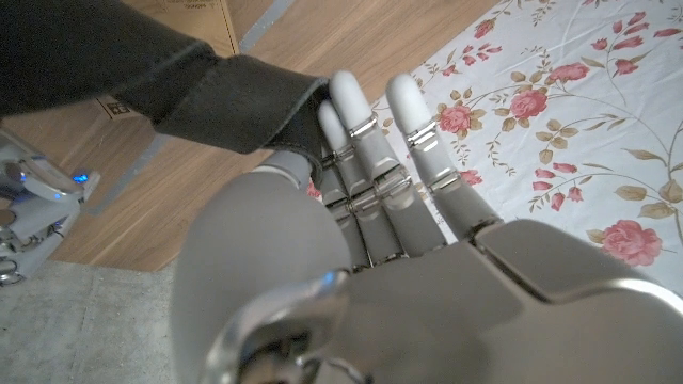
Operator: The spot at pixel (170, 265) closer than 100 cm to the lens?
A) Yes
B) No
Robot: A)
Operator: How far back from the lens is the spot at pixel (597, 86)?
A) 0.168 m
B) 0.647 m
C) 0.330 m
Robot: C)
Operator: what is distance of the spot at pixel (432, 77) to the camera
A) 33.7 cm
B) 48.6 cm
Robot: B)
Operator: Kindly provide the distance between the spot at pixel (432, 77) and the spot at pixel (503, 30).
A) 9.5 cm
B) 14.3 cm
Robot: B)
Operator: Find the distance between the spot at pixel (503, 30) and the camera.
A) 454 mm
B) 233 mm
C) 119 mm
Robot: A)
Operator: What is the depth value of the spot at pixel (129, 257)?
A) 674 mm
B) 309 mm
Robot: A)
